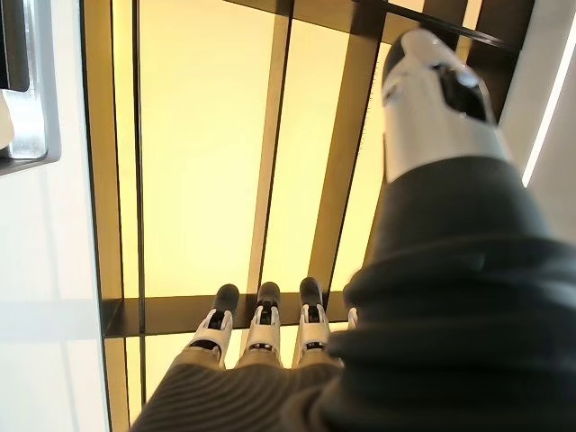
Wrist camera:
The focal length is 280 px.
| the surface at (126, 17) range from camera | 346 millimeters. |
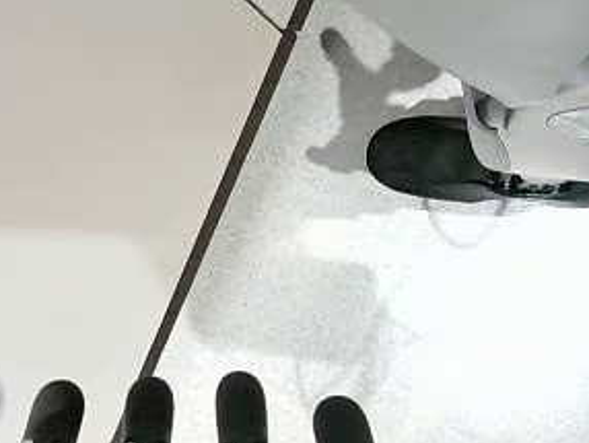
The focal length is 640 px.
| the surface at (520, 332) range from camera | 562 millimeters. |
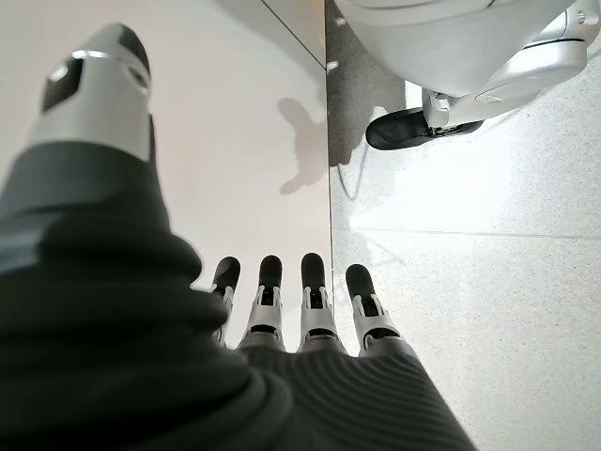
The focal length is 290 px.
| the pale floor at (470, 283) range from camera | 538 millimeters. |
